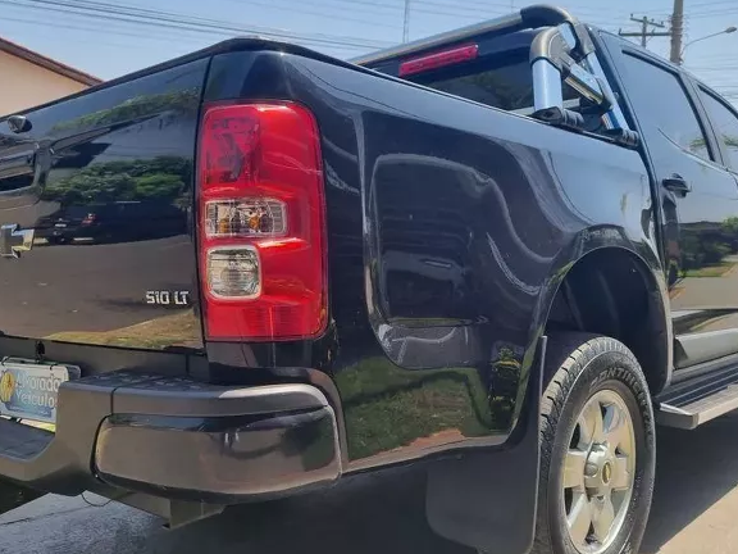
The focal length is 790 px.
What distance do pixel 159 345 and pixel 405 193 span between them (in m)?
0.74

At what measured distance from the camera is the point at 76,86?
28.0 meters

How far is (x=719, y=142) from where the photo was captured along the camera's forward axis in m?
4.05

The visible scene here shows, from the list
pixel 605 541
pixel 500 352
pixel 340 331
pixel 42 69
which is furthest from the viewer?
pixel 42 69

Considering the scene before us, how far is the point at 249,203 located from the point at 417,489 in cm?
252

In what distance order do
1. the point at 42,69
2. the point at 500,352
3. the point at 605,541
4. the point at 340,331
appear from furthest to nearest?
the point at 42,69 → the point at 605,541 → the point at 500,352 → the point at 340,331

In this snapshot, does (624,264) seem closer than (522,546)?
No

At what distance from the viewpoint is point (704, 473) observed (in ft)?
13.6

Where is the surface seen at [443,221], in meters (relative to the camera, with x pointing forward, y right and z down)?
(2.09, 0.20, -0.15)

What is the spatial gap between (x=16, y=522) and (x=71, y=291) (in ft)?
6.19

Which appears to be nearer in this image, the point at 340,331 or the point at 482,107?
the point at 340,331

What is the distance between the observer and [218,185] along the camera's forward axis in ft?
6.00

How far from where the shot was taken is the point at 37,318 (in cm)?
236

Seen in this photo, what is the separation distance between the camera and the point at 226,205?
1826 mm

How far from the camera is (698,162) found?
3612 mm

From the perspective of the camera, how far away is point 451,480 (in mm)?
2389

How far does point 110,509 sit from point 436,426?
89.4 inches

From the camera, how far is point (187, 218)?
190 centimetres

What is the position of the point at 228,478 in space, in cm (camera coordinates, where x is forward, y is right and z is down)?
(172, -30, 44)

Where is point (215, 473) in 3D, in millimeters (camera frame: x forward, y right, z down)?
(1718, -329, 423)

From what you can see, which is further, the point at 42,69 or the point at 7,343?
the point at 42,69

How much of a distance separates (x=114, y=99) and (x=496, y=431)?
4.64ft

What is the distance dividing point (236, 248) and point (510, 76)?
6.58 ft
